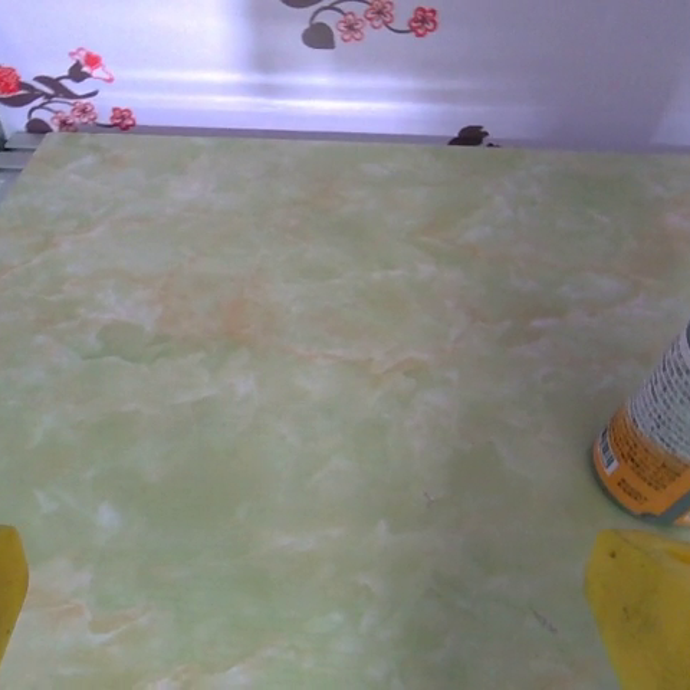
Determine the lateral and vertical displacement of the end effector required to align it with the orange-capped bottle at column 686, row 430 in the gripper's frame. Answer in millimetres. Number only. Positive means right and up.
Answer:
(+137, -53)
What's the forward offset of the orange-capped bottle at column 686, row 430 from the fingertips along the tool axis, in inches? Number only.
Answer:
4
